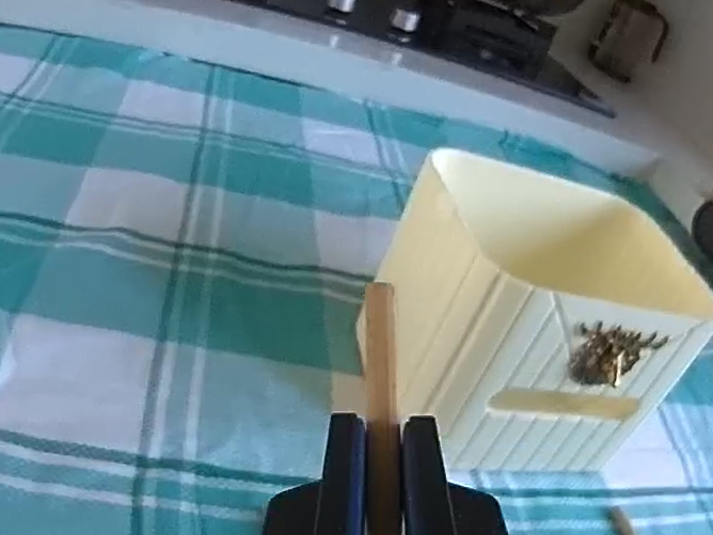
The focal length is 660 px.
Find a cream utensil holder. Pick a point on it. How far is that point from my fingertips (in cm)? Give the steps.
Where the fingertips would meet: pixel (375, 440), depth ≈ 13.1 cm
Cream utensil holder: pixel (556, 296), depth ≈ 27.5 cm
Ahead = object depth - fingertip depth = 27.5 - 13.1 = 14.4 cm
Right of the fingertips ≈ 7.7 cm
Down from the fingertips ≈ -2.3 cm
Straight-line distance = √(ahead² + right² + down²) = √(14.4² + 7.7² + (-2.3)²) = 16.5 cm
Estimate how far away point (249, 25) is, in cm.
65.9
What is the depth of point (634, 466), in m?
0.391
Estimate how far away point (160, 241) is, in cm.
40.9
